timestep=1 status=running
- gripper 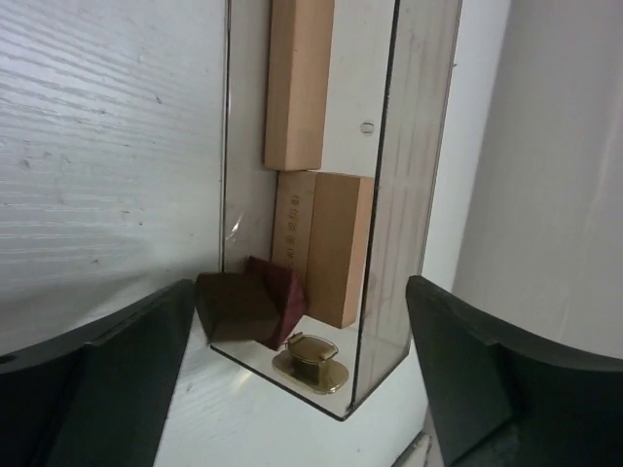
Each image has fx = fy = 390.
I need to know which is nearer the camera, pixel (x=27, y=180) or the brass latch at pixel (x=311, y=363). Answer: Pixel (x=27, y=180) is nearer.
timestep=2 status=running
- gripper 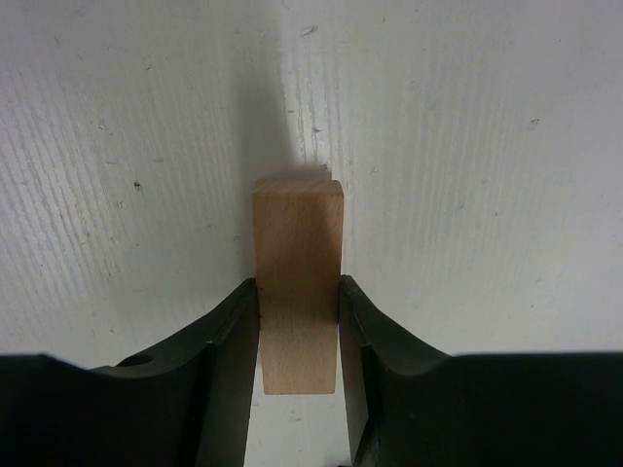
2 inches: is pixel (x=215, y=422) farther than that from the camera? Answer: yes
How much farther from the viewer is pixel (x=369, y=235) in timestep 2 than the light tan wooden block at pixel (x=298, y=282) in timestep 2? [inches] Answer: 0.9 inches behind.
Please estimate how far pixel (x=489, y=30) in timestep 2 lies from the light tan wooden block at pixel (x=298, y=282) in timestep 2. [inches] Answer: Estimated: 4.2 inches.
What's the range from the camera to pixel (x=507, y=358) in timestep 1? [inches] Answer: 2.8 inches, roughly.
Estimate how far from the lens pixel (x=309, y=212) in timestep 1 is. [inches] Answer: Its depth is about 7.7 inches.
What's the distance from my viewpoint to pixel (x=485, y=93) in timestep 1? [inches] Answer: Approximately 19.0 inches.
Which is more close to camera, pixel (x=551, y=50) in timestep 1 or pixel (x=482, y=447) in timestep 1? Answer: Pixel (x=482, y=447) in timestep 1 is the nearer one.
